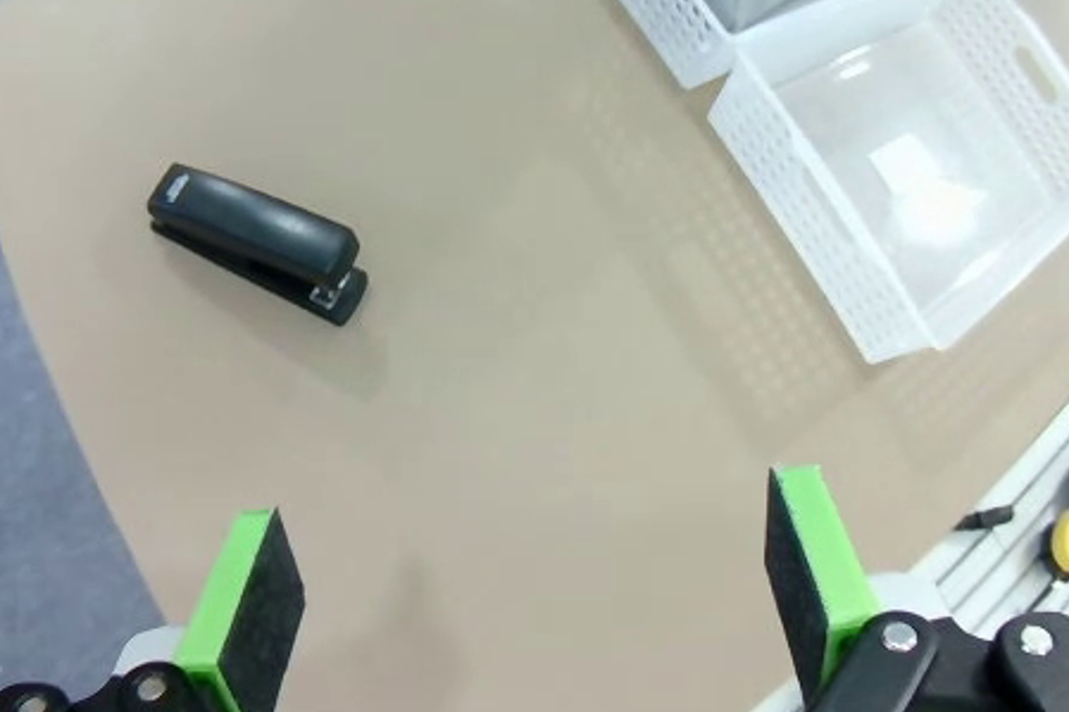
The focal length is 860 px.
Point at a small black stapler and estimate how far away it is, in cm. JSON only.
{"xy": [258, 241], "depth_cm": 40.6}
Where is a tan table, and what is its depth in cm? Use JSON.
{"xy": [532, 351], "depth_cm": 46.8}
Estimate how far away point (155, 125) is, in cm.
47.7
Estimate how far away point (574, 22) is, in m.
0.554
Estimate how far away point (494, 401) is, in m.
0.455
